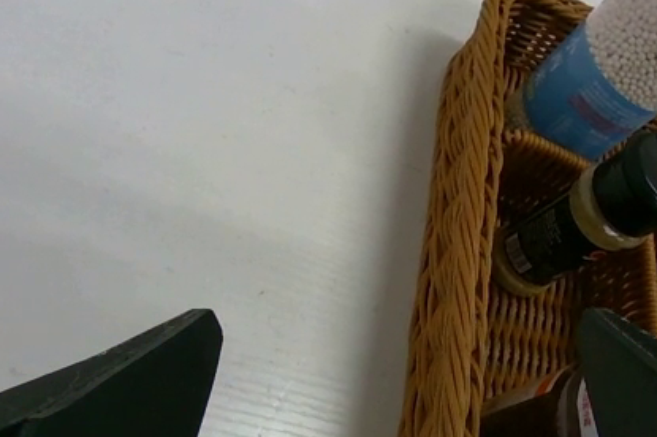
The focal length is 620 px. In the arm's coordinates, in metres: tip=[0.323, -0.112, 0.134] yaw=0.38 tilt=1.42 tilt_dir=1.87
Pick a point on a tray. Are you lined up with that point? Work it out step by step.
Tray: pixel (482, 341)
Going straight down, the gripper lands at: (257, 434)
Gap right in the image ≈ 0.066 m
Gap up in the image ≈ 0.030 m
Image right, in the arm's axes = (cos(yaw), sin(yaw)) = (cos(0.38), sin(0.38)) = (0.929, 0.371)
Image up, in the arm's axes = (-sin(yaw), cos(yaw)) = (-0.371, 0.929)
Move = gap right * image right + gap up * image up = 0.066 * (0.929, 0.371) + 0.030 * (-0.371, 0.929) = (0.050, 0.052) m
Goal = tip + move = (0.323, -0.112) + (0.050, 0.052) = (0.373, -0.060) m
Length of the move = sqrt(0.050^2 + 0.052^2) = 0.072 m
Lined up (within 0.02 m)? 0.072 >= 0.02, so no
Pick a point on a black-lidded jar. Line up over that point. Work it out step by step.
Black-lidded jar: pixel (643, 190)
Going straight down, the gripper lands at: (257, 434)
Gap right in the image ≈ 0.109 m
Gap up in the image ≈ 0.080 m
Image right, in the arm's axes = (cos(yaw), sin(yaw)) = (cos(0.38), sin(0.38)) = (0.929, 0.371)
Image up, in the arm's axes = (-sin(yaw), cos(yaw)) = (-0.371, 0.929)
Move = gap right * image right + gap up * image up = 0.109 * (0.929, 0.371) + 0.080 * (-0.371, 0.929) = (0.072, 0.115) m
Goal = tip + move = (0.323, -0.112) + (0.072, 0.115) = (0.395, 0.003) m
Length of the move = sqrt(0.072^2 + 0.115^2) = 0.136 m
Lined up before the move (within 0.02 m)? 0.136 >= 0.02, so no
